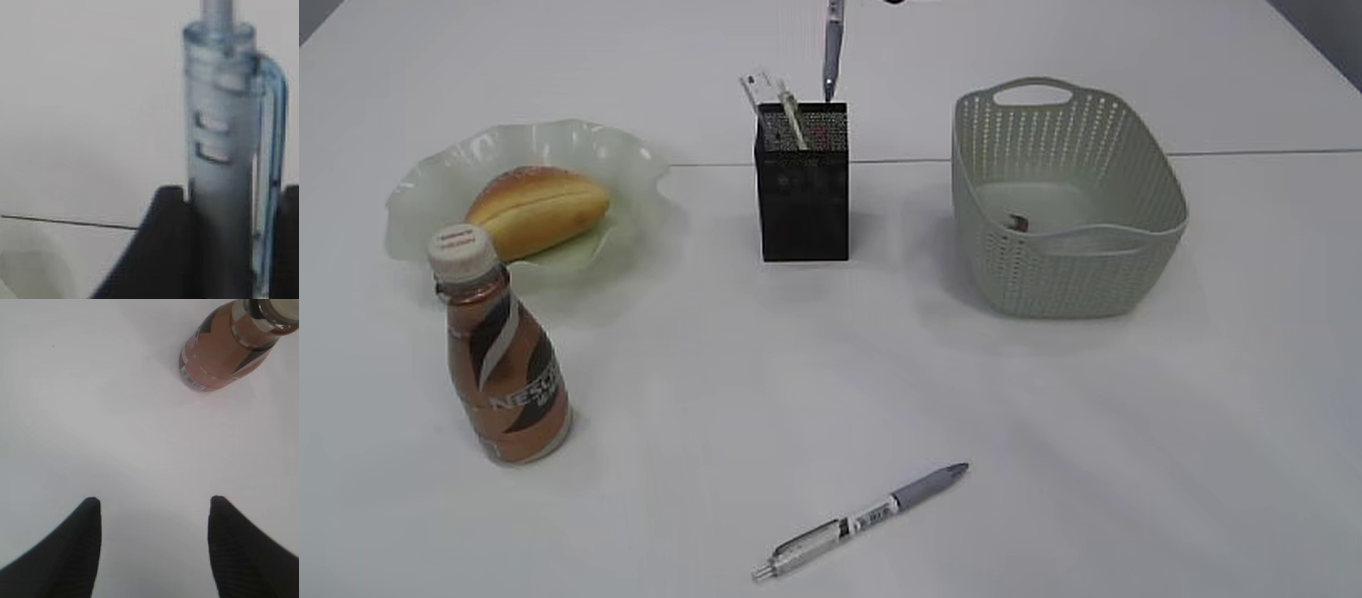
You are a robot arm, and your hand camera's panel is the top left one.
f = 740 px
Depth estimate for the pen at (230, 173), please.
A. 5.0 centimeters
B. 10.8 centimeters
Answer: B
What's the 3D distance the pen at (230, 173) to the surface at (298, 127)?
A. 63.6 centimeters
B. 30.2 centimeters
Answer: B
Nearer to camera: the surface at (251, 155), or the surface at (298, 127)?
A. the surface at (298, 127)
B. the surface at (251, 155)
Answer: B
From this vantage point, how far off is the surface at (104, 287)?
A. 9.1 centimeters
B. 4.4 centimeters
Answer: A
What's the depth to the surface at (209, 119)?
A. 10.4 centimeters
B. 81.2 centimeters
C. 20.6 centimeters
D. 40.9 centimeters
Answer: A
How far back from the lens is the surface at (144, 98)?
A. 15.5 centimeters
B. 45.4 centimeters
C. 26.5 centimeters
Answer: B
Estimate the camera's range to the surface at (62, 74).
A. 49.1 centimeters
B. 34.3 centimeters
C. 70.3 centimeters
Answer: A
